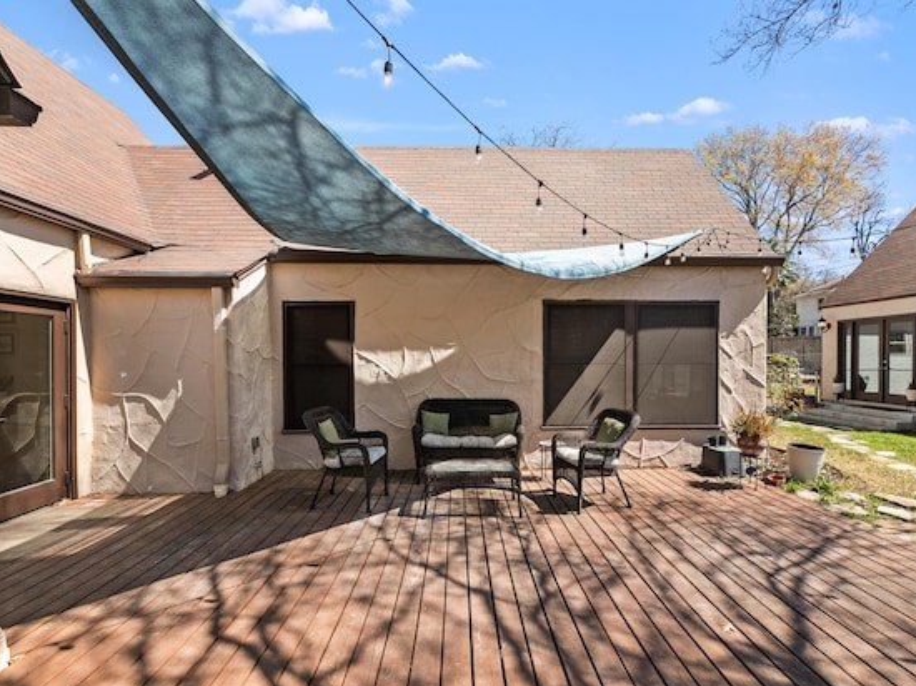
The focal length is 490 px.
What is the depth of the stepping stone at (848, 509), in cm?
453.1
